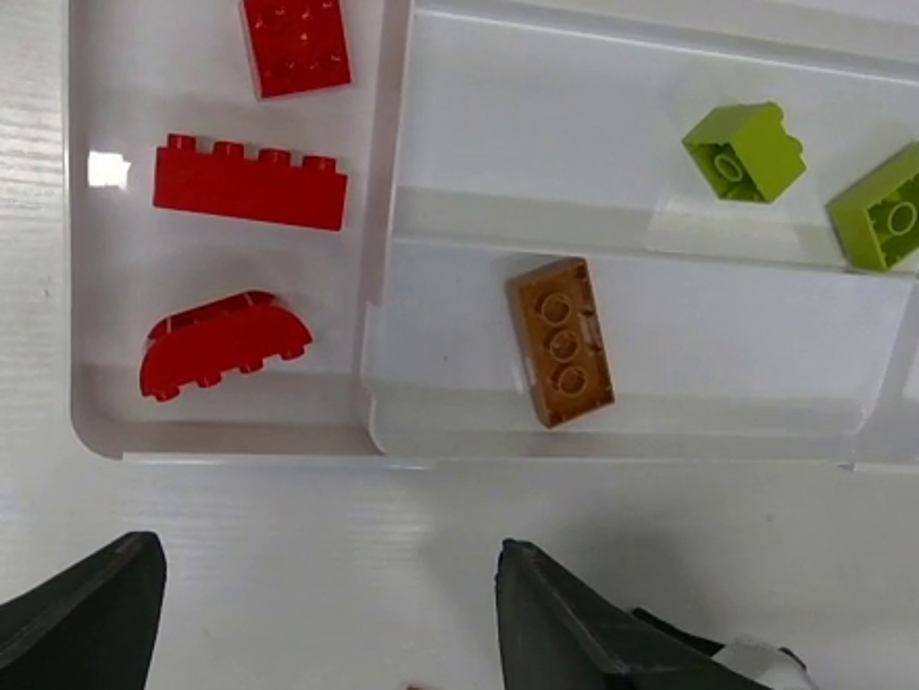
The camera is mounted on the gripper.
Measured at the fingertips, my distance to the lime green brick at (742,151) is 25.1 cm.
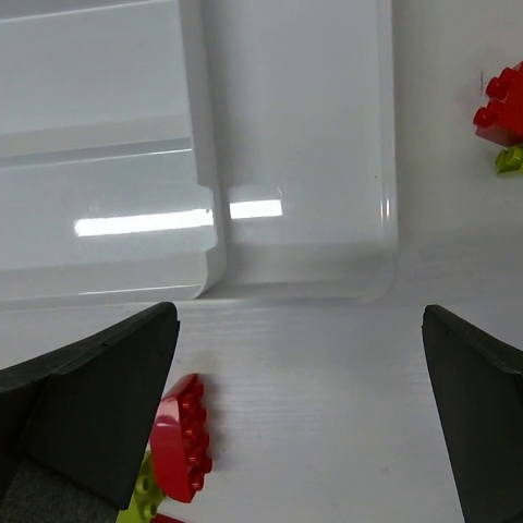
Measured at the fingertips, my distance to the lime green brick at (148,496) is 18.0 cm.
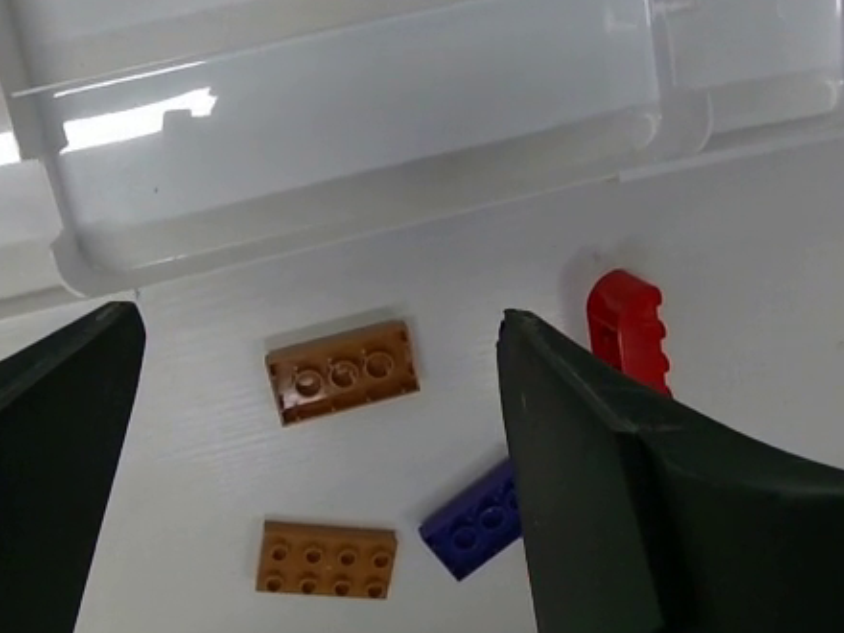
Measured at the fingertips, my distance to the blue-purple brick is 24.9 cm.
